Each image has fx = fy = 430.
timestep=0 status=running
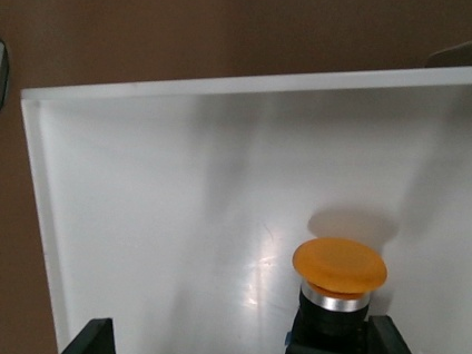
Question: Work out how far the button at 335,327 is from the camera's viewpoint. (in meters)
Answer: 0.177 m

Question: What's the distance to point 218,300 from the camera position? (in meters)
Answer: 0.223 m

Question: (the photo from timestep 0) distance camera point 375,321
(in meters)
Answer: 0.139 m

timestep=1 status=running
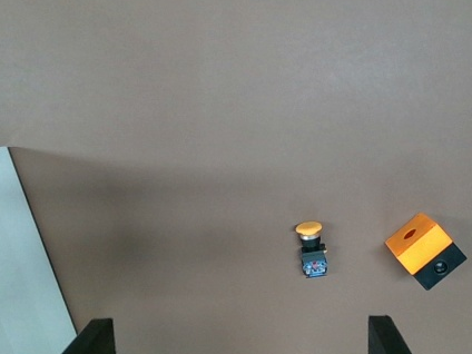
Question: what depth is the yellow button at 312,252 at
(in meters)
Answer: 0.624 m

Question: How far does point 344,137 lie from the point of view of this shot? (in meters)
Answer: 0.619 m

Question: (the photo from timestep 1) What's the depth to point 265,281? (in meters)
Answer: 0.667 m

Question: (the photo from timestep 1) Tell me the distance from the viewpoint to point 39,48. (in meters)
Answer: 0.653 m

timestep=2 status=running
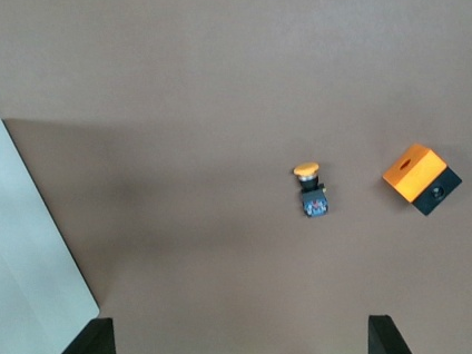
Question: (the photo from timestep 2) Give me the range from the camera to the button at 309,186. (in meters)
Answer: 0.639 m

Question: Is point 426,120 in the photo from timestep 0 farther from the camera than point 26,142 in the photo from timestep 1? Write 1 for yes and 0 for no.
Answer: 0

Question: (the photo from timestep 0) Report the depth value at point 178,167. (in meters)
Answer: 0.212 m

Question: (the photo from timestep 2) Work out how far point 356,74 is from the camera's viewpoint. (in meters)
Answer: 0.618 m

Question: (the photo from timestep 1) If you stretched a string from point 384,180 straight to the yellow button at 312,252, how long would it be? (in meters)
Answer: 0.150 m

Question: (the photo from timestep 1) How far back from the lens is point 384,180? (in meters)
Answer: 0.622 m

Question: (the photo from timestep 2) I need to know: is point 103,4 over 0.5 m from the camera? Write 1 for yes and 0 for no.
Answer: 1

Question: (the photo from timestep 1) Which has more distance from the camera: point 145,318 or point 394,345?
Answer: Point 145,318

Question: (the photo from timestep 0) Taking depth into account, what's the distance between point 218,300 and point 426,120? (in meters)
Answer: 0.133 m

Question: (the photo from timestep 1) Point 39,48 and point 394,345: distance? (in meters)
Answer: 0.671 m

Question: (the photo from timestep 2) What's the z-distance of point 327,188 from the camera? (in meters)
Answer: 0.659 m

